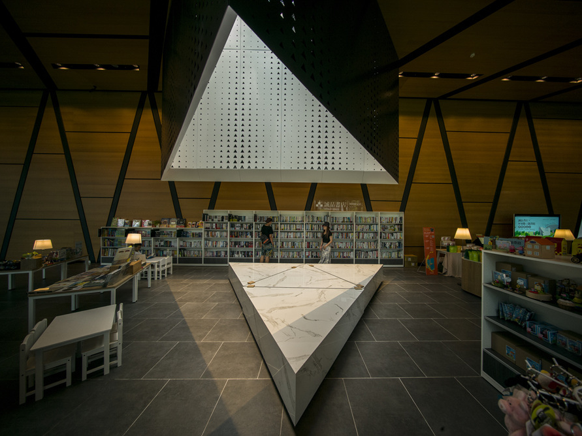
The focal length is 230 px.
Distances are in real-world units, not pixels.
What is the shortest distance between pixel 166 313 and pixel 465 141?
9216 mm

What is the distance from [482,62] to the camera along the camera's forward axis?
5318 millimetres

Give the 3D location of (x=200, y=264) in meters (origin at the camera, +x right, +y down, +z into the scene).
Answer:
(-2.77, 1.45, 7.53)

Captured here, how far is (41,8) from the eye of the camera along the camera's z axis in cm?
480

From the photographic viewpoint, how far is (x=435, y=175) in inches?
286

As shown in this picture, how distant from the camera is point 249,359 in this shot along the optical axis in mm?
2546

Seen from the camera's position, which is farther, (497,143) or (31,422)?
(497,143)

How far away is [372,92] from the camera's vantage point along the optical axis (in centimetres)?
150

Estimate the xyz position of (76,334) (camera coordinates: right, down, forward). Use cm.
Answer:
(-188, 103, 220)

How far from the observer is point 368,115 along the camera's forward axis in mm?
1412

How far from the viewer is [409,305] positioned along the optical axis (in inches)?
158

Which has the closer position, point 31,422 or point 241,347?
point 31,422

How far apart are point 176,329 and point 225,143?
2784 millimetres

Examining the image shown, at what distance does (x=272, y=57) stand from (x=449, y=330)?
3.84m

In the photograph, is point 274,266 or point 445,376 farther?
point 274,266

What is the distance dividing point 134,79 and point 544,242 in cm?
920

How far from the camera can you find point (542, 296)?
1794mm

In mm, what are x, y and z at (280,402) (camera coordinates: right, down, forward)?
(-75, 1532, 1952)

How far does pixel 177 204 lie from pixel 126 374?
6.00 metres

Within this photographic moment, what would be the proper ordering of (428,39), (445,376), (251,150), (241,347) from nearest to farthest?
(251,150), (445,376), (241,347), (428,39)

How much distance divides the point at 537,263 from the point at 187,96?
3.21 metres

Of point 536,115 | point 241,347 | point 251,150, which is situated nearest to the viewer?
point 251,150

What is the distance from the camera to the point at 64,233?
297 inches
